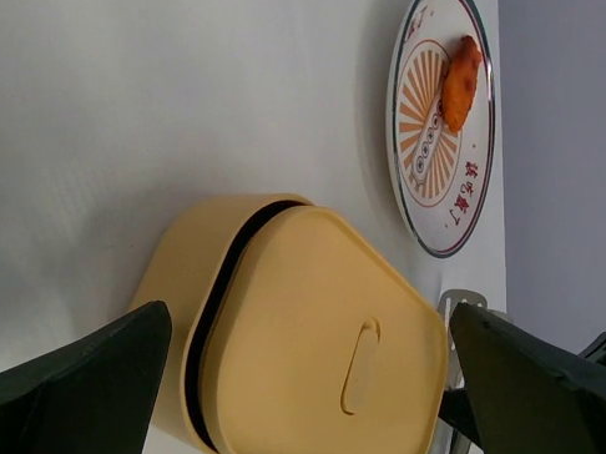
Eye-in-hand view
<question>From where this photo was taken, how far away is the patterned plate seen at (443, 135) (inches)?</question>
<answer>15.6 in</answer>
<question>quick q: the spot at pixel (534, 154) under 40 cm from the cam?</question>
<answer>no</answer>
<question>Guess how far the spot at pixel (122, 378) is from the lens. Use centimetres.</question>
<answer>11.1 cm</answer>
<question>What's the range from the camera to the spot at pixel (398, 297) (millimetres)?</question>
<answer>251 mm</answer>
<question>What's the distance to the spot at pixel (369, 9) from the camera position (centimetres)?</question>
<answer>30.2 cm</answer>
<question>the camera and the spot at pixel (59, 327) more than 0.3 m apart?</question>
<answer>no</answer>
